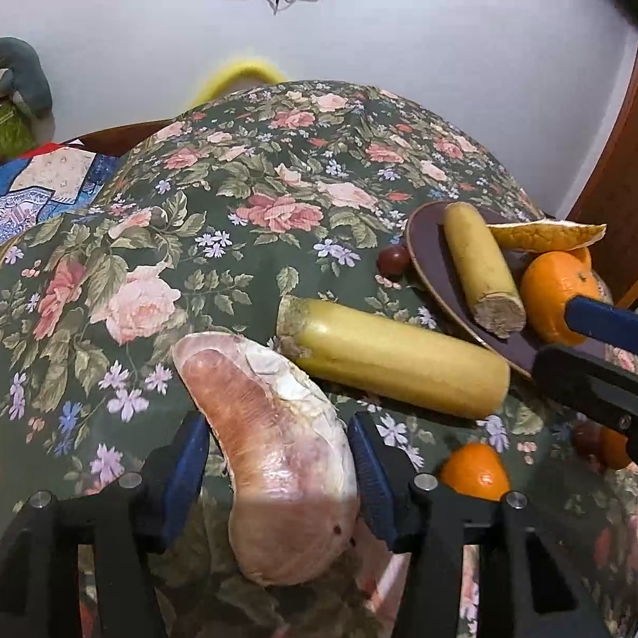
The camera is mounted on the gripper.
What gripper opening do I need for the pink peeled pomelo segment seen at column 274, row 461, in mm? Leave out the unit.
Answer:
42
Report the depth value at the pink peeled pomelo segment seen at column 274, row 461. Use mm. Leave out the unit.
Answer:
98
